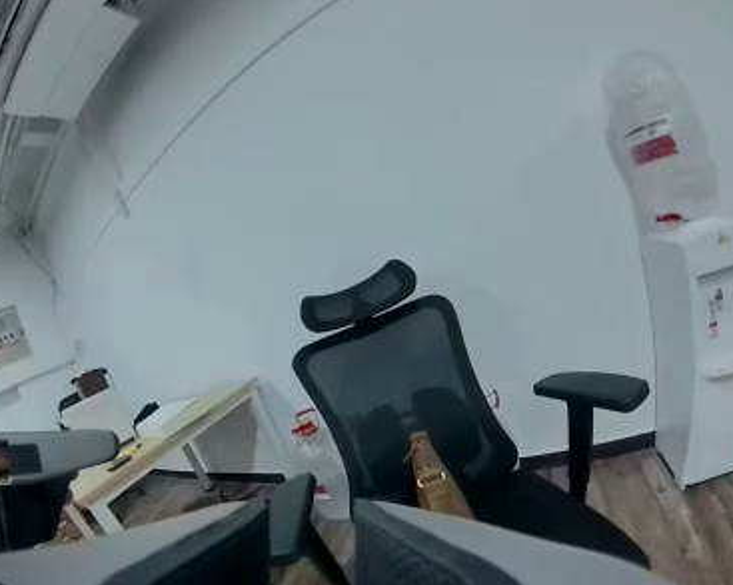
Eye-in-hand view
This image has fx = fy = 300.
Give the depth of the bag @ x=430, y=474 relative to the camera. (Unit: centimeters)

43 centimeters.

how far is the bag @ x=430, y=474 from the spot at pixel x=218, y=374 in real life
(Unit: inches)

60 inches.

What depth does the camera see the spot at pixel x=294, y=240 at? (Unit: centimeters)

131 centimeters.

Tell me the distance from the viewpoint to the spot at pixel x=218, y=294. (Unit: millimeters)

1487 millimeters.

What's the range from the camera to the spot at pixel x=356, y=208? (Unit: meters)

1.21 meters.

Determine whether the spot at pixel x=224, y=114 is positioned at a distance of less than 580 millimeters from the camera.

Nope.

